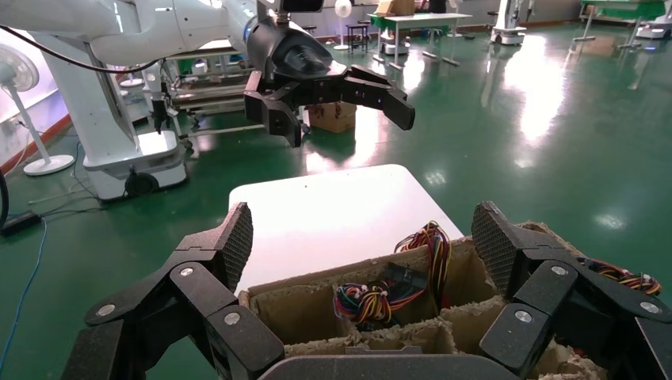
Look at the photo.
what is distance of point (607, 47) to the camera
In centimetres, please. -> The camera is 549 centimetres from point (607, 47).
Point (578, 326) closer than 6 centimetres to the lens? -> no
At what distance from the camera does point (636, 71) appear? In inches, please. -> That's 169 inches.
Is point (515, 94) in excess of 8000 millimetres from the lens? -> no
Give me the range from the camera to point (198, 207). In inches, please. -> Estimated at 86 inches.
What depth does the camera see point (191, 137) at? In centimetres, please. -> It's 310 centimetres away.
